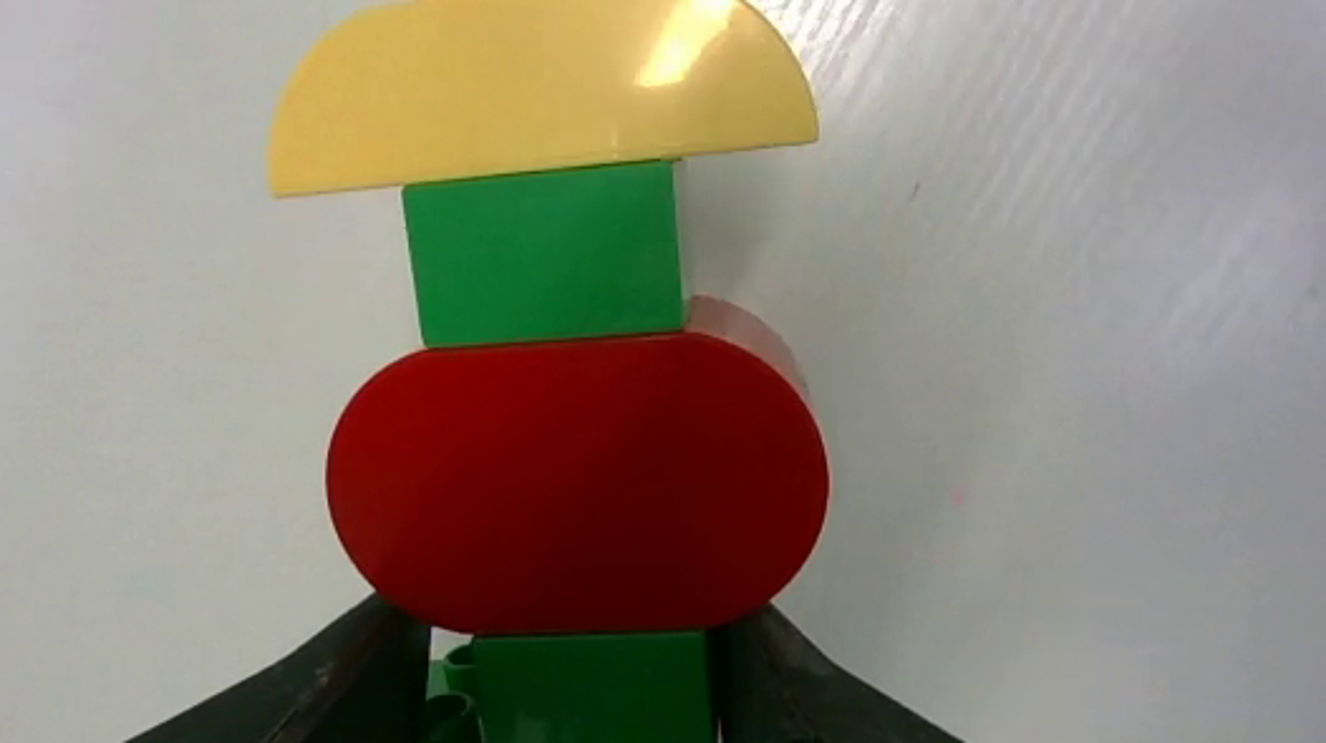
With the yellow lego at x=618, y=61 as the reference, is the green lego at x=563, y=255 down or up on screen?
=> down
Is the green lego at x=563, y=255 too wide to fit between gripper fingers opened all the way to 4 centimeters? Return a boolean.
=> false
